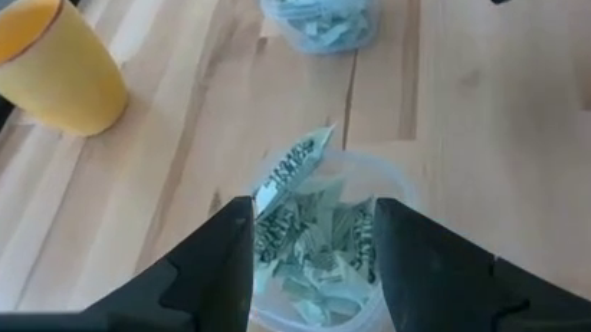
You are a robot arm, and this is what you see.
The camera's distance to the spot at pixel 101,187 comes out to 35 cm.
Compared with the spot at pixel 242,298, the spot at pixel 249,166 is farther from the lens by 23 cm.
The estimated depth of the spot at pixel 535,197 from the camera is 24 cm.
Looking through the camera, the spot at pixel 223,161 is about 33 cm away.
